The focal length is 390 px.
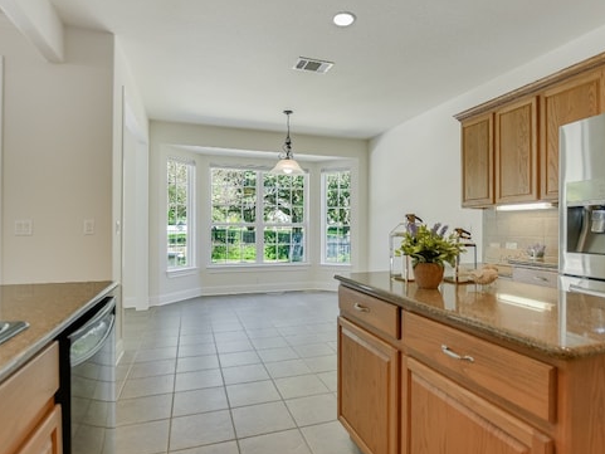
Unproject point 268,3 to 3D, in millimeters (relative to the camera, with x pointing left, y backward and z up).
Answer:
(227, -2603, 1513)

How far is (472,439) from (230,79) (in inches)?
150

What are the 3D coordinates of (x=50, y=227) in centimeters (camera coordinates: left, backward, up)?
(188, -297, 0)

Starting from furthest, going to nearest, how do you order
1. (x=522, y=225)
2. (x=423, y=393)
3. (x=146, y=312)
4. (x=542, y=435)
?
1. (x=146, y=312)
2. (x=522, y=225)
3. (x=423, y=393)
4. (x=542, y=435)

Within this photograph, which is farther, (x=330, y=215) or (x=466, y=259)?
(x=330, y=215)

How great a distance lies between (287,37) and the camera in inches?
121

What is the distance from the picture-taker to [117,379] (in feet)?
9.99

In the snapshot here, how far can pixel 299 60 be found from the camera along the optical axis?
350cm

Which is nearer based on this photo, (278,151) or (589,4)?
(589,4)

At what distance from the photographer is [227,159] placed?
661 centimetres

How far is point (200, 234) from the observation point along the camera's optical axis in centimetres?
647

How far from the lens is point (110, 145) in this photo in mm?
3026

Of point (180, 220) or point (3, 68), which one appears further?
point (180, 220)

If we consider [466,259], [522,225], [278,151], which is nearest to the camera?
[522,225]

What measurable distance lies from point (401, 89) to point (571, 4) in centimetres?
185

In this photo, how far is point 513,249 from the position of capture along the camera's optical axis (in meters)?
3.60

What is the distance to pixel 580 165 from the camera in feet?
7.83

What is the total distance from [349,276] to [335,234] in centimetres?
499

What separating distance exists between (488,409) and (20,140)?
3.40 meters

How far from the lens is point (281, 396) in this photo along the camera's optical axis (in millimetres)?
2729

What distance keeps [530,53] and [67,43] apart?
3755 mm

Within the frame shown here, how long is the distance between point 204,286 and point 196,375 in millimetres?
3469

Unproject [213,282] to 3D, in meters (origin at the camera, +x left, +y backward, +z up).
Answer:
(1.49, -6.56, -0.93)
